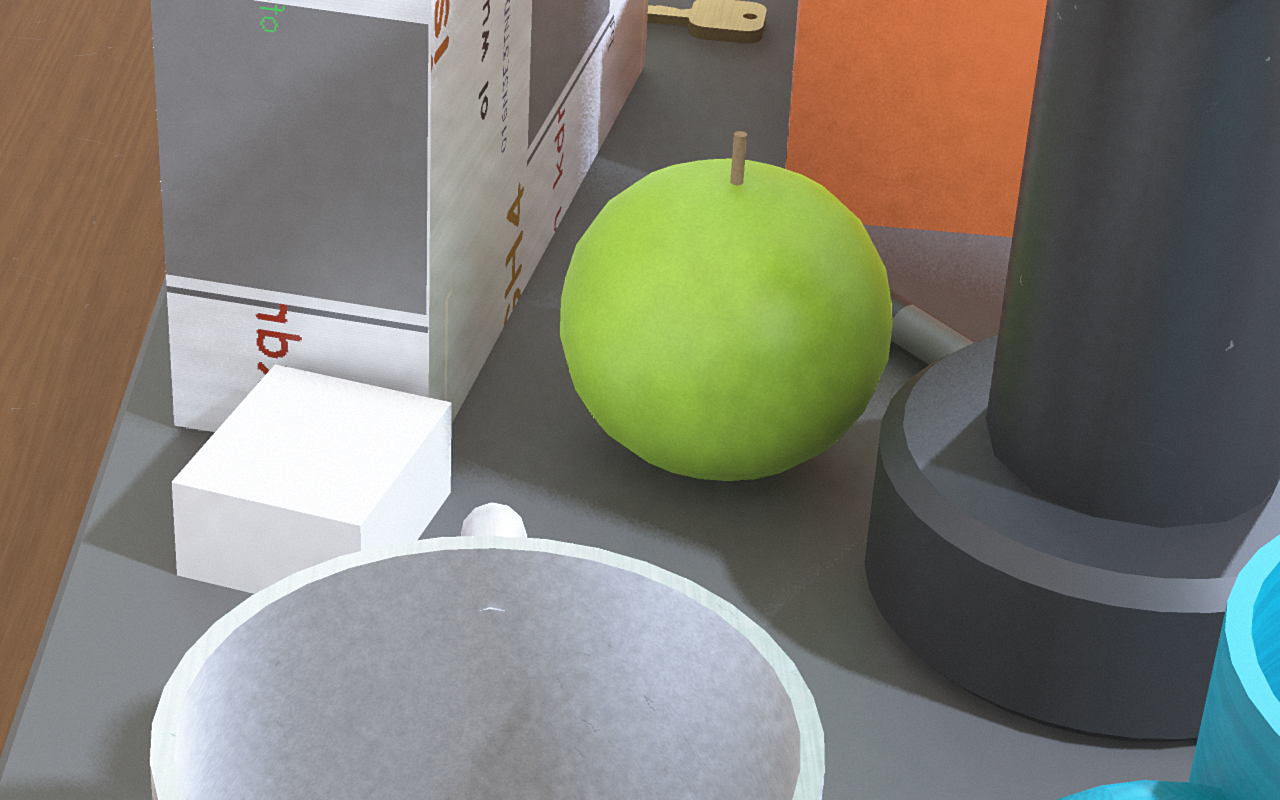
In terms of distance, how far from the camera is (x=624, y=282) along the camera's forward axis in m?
0.470

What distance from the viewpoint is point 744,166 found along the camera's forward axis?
18.78 inches

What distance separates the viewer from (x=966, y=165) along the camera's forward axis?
586mm

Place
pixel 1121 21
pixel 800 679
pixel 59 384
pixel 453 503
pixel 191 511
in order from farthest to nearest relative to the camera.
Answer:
pixel 59 384
pixel 453 503
pixel 191 511
pixel 1121 21
pixel 800 679

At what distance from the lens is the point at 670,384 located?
467 mm

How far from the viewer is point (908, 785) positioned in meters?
0.425

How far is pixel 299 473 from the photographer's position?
1.502ft

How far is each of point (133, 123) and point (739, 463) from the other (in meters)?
1.709

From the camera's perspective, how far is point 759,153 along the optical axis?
62.6 cm

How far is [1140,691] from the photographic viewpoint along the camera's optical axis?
16.81 inches

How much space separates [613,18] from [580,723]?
0.287m

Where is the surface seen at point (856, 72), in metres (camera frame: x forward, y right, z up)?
(0.576, 0.050, 0.075)

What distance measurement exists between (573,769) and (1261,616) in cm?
10.7

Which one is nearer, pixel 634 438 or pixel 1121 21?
pixel 1121 21

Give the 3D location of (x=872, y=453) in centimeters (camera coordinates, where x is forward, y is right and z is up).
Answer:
(51.2, 4.7, -1.1)

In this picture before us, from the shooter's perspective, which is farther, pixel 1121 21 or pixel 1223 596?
pixel 1223 596

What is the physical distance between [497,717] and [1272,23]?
0.157 metres
